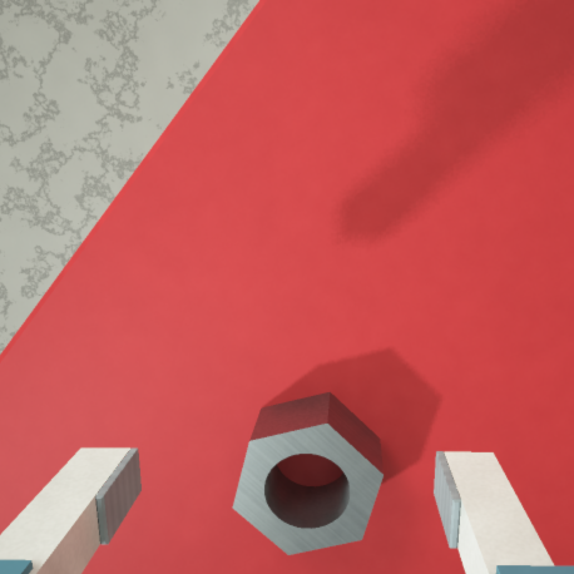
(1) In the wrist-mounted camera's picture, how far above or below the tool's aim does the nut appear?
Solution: You need 1.6 inches down.
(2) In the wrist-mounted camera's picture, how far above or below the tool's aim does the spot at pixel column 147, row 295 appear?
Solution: You need 0.9 inches up.
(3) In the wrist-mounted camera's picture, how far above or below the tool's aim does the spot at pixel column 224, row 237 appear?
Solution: You need 1.6 inches up.
